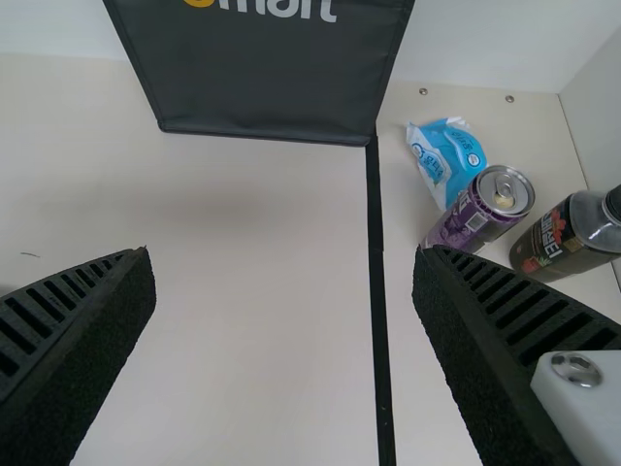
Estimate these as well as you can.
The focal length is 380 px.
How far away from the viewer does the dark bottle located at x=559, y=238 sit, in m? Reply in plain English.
The dark bottle located at x=559, y=238 sits about 0.386 m away.

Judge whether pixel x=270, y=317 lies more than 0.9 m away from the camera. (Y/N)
N

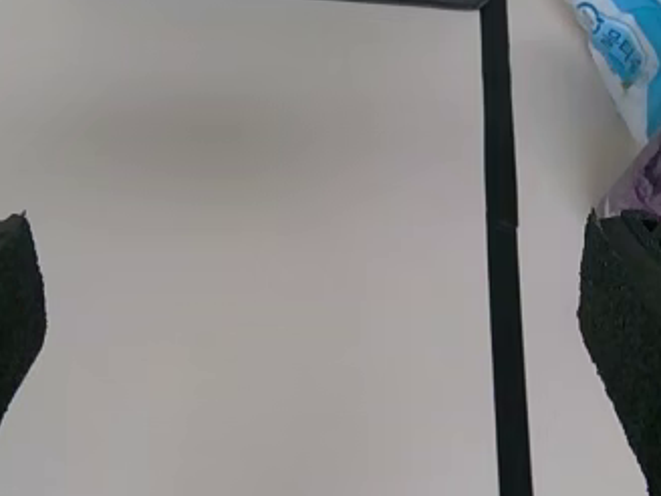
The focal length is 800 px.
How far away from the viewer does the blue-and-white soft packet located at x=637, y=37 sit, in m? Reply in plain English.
The blue-and-white soft packet located at x=637, y=37 sits about 0.465 m away.

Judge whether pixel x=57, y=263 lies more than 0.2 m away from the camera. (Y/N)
Y

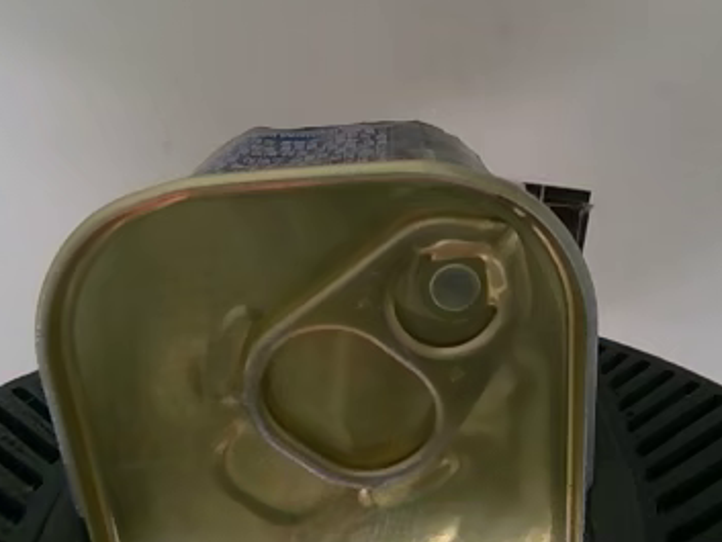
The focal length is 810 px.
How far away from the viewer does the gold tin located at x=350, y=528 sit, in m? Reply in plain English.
The gold tin located at x=350, y=528 sits about 0.085 m away.

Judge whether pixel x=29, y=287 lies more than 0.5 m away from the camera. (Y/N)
N

